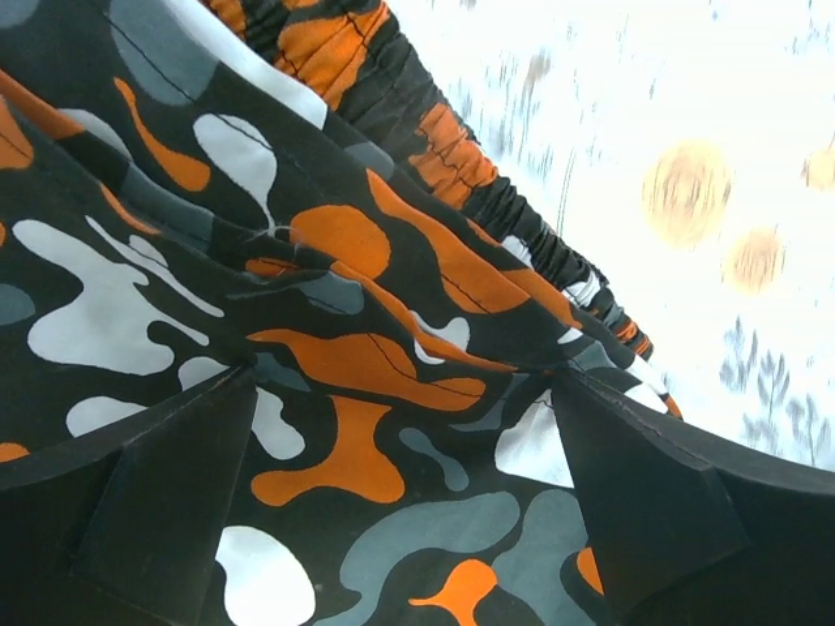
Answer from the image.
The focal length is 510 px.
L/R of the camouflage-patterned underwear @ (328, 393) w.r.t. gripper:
left
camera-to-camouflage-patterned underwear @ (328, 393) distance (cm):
13.6
